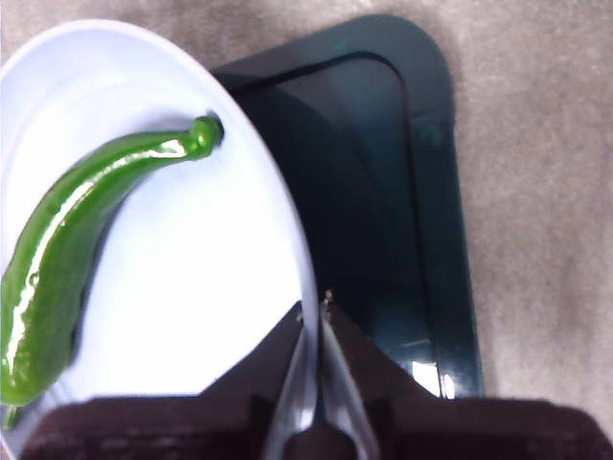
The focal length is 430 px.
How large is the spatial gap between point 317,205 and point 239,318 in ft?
0.162

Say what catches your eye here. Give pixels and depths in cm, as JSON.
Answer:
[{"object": "pepper", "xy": [67, 260], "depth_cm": 17.1}, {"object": "tray", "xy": [402, 192], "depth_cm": 13.7}]

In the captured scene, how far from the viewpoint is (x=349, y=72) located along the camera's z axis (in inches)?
5.61

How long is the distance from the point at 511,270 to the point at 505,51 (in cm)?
6.3

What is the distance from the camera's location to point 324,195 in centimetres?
15.0

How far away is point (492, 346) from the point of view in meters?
0.131

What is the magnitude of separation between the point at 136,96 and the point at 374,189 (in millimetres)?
93

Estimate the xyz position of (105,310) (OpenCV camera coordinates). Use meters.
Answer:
(-0.091, 0.035, 0.189)

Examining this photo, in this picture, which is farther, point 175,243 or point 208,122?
point 175,243

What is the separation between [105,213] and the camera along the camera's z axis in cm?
17.0

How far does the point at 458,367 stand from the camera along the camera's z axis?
131 mm

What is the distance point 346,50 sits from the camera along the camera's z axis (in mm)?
139

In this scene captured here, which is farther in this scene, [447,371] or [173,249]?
[173,249]

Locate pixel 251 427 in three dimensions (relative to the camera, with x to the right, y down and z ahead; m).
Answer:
(-0.009, 0.028, 0.060)

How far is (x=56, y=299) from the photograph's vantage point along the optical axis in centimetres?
17.7

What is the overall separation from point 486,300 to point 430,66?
0.235 feet

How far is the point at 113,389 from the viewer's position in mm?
194

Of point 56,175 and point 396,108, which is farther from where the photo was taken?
point 56,175
